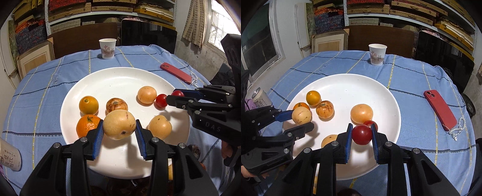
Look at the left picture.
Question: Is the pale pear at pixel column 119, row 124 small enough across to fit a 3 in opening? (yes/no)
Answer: Yes

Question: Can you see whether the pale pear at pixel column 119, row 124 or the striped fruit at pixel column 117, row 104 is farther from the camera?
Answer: The striped fruit

